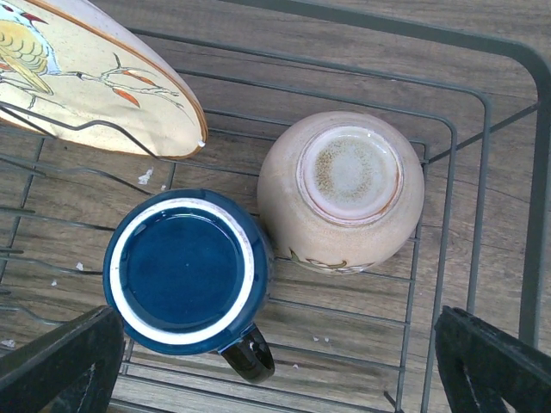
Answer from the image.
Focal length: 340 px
Q: Suppose the lens faces north horizontally: is the dish rack located at column 539, row 172 more to the east or west of the image centre?
A: East.
Q: Is the horizontal gap from the dark blue mug to the left edge bigger than half the image width?
A: No.
Q: Which way does the dish rack located at column 539, row 172 travel if it's shoved inward, toward the photo's middle, right or left?
A: Left.
Q: Is the dark blue mug lost if only the right half of the frame is kept?
A: Yes.
